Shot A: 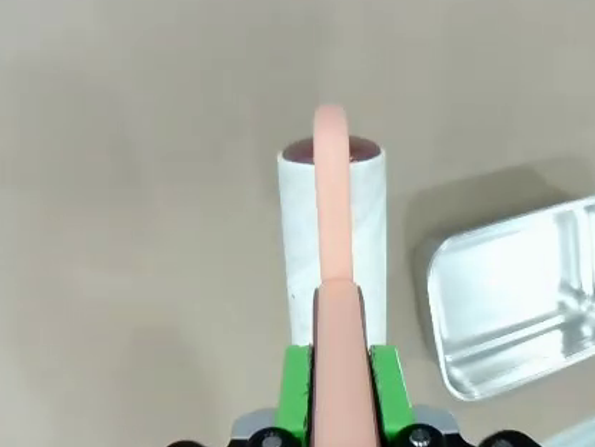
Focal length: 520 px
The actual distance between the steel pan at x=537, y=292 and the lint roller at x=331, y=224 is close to 12.8 in.
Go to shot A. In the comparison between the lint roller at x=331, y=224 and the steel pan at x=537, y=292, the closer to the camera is the lint roller.
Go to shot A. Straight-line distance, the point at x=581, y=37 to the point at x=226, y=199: 13.0 in.
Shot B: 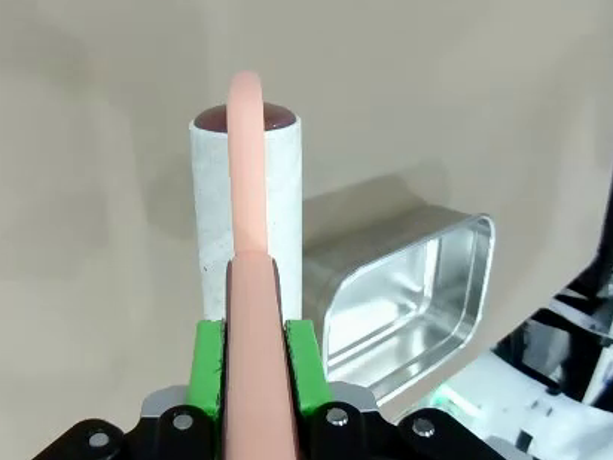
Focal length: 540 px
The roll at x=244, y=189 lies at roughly 6.2 in from the camera.
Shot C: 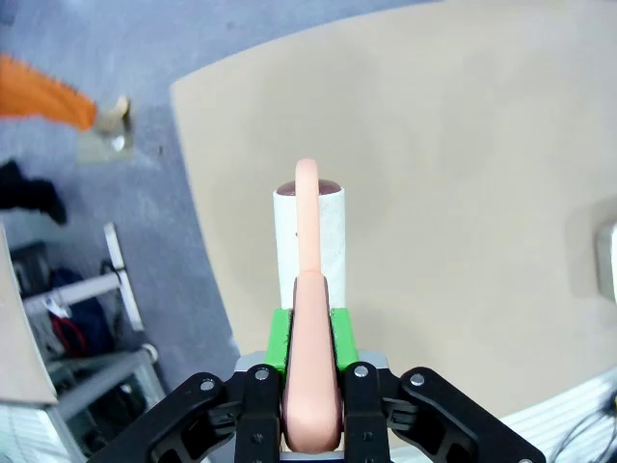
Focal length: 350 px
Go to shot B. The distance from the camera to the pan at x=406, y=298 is 18.5 in.
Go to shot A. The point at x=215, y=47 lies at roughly 13.7 in from the camera.
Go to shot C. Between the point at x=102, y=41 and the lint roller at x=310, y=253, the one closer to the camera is the lint roller at x=310, y=253.
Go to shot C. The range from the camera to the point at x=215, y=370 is 56.6 in.
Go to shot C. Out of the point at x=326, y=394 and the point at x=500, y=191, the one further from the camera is the point at x=500, y=191.
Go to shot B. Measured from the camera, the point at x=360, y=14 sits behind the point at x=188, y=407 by 8.9 in.
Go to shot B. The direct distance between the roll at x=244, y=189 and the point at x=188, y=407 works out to 2.7 in.
